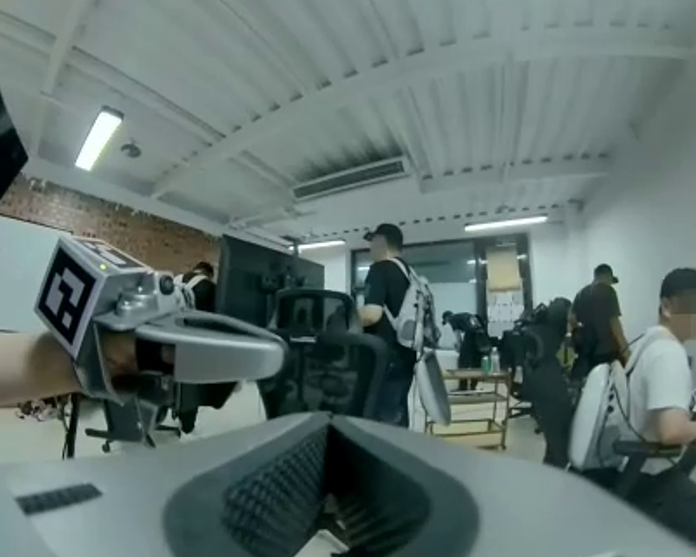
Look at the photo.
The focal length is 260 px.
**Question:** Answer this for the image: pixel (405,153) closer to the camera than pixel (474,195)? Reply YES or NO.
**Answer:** YES.

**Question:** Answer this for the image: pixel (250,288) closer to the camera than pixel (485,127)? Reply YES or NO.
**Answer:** YES.

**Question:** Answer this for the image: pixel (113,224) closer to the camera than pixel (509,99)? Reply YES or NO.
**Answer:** NO.

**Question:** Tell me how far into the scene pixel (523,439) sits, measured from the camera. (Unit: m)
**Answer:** 1.99 m.

